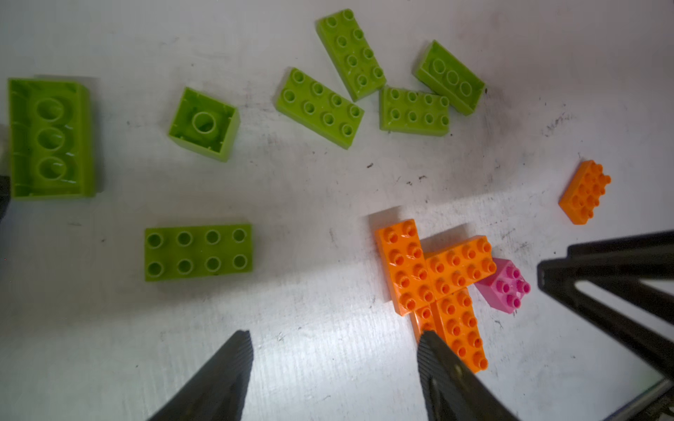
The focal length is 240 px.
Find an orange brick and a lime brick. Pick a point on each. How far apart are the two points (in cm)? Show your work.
Orange brick: at (586, 189), depth ≈ 24.3 cm
Lime brick: at (340, 32), depth ≈ 18.5 cm
Offset in the image plane ≈ 27.9 cm
Depth offset = 24.3 - 18.5 = 5.8 cm
Total distance = √(offset in the image plane² + depth offset²) = √(27.9² + 5.8²) = 28.5 cm
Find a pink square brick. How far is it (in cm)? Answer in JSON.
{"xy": [504, 288], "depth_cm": 19.8}
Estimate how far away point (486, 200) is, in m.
0.224
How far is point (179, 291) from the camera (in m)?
0.154
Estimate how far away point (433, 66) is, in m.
0.203
